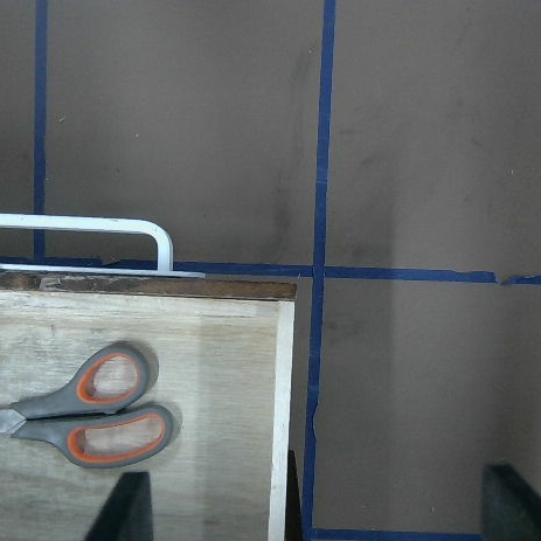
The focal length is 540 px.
| tool tip to the scissors near <73, 422> (metres) | 0.248 |
